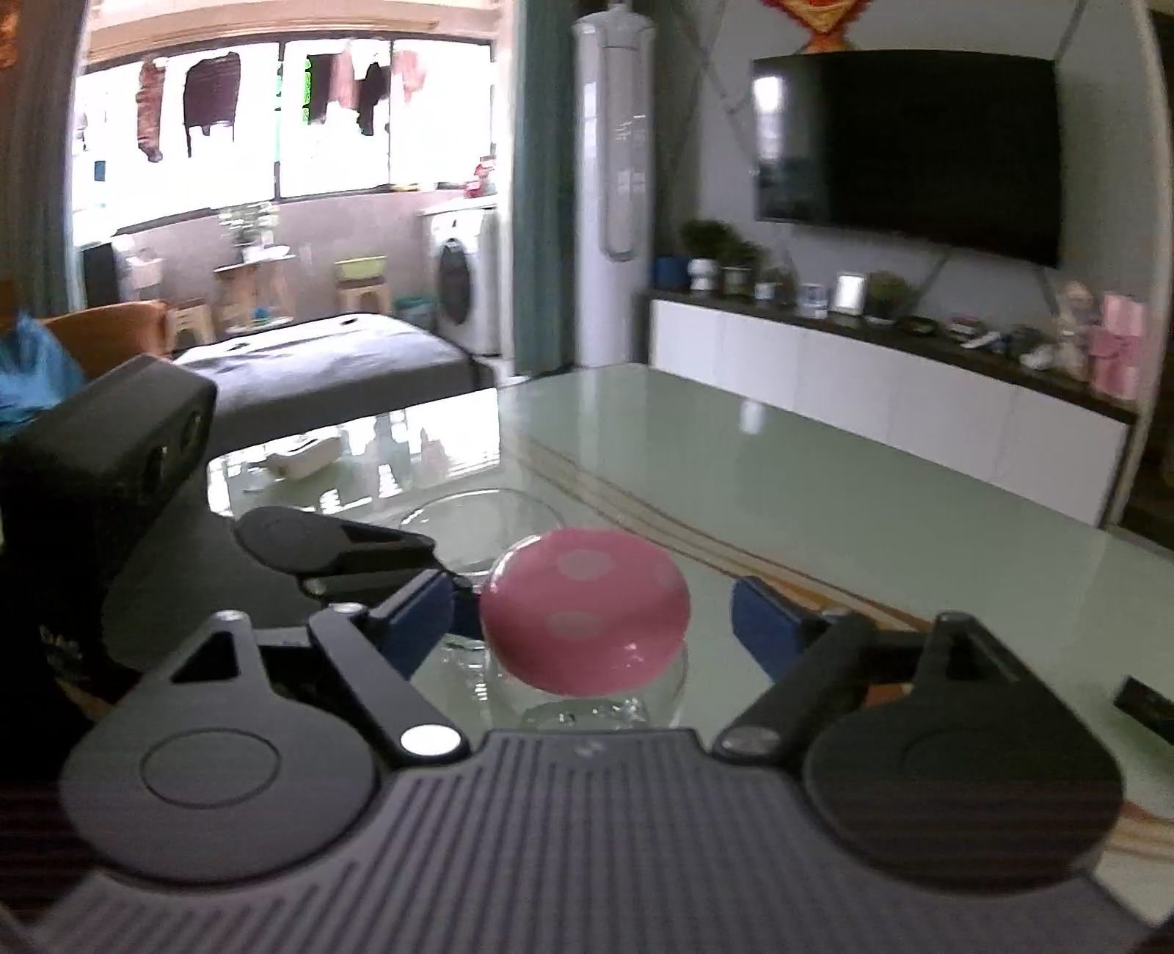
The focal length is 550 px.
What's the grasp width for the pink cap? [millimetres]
63 millimeters.
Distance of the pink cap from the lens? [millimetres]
153 millimeters.
